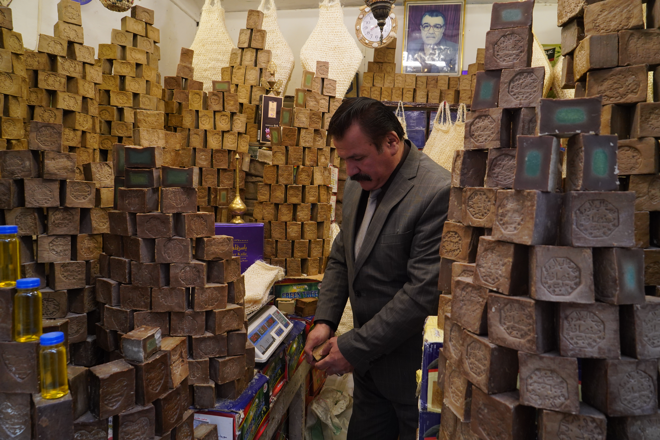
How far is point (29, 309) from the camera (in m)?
0.678
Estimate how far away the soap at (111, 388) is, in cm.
84.0
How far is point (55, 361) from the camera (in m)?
0.667
